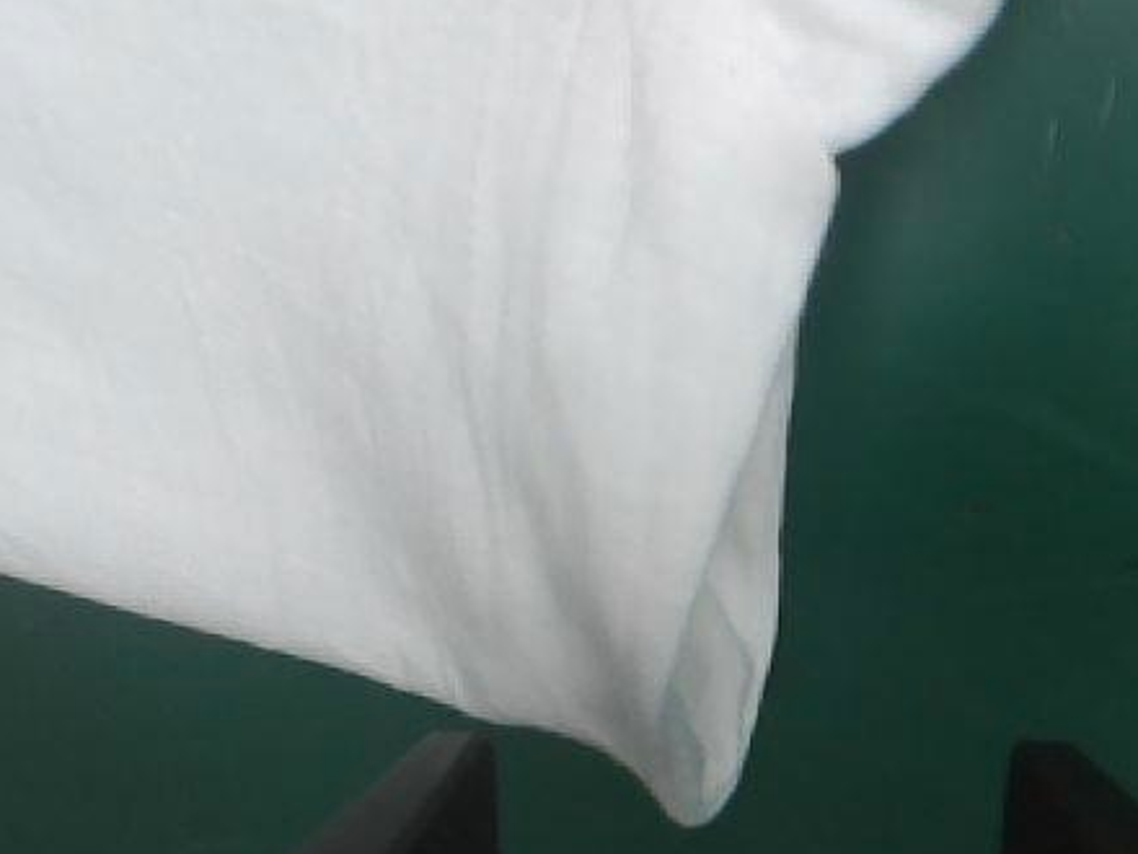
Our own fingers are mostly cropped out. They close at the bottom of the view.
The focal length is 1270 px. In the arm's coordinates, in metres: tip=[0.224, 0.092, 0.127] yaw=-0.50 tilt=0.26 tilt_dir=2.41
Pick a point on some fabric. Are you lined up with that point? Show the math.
Fabric: pixel (360, 270)
Spot straight below the gripper: (839, 630)
Gap right in the image: about -0.062 m
Gap up in the image: about 0.045 m
Image right, in the arm's axes = (cos(yaw), sin(yaw)) = (cos(-0.50), sin(-0.50)) = (0.878, -0.479)
Image up, in the arm's axes = (-sin(yaw), cos(yaw)) = (0.479, 0.878)
Move = gap right * image right + gap up * image up = -0.062 * (0.878, -0.479) + 0.045 * (0.479, 0.878) = (-0.033, 0.069) m
Goal = tip + move = (0.224, 0.092) + (-0.033, 0.069) = (0.191, 0.161) m
Length of the move = sqrt((-0.033)^2 + 0.069^2) = 0.076 m
Lined up (within 0.02 m)? 0.076 >= 0.02, so no
